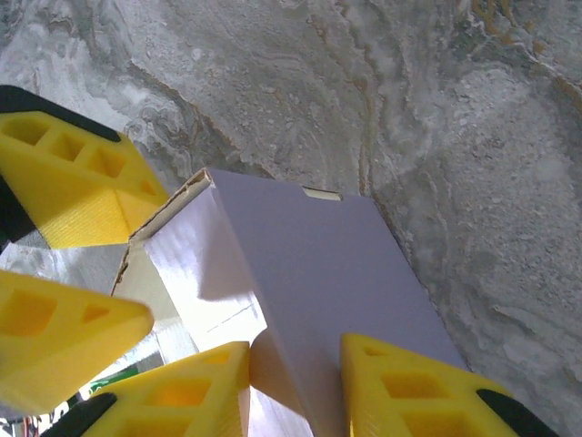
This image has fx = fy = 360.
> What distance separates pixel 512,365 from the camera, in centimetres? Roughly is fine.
18cm
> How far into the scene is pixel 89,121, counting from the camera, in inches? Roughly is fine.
5in
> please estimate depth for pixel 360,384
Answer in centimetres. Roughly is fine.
7cm
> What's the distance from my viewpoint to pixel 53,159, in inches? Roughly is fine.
4in
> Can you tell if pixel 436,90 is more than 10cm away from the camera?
Yes
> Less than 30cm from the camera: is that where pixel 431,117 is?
Yes
